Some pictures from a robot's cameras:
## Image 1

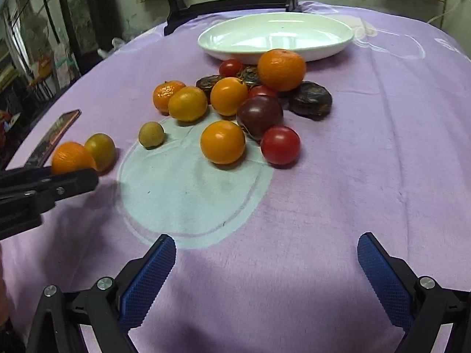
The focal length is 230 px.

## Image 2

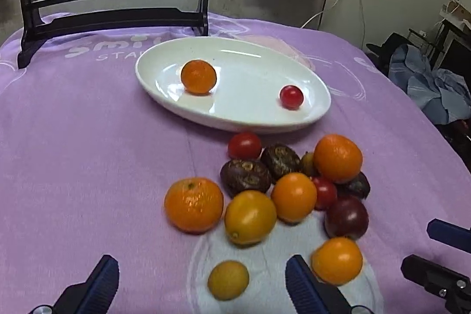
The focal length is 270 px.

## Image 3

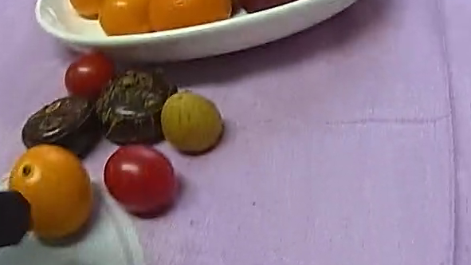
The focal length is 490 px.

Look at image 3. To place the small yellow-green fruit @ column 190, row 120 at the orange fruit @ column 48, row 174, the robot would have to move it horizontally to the left in the image.
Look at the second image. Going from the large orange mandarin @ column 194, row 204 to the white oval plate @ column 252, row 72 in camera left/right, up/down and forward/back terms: 0.083 metres right, 0.191 metres up and 0.193 metres forward.
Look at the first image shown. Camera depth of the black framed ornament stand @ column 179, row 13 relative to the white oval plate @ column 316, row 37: farther.
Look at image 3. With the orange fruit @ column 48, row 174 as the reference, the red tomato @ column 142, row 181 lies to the right in the picture.
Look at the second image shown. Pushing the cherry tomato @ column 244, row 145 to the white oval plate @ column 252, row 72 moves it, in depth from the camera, farther
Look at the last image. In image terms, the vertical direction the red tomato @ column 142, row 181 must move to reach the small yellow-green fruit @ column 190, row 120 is up.
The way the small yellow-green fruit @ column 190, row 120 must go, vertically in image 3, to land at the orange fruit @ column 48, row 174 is down.
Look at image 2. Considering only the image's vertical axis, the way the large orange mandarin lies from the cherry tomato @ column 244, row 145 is down.
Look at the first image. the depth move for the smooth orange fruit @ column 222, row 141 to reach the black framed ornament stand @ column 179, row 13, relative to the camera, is farther
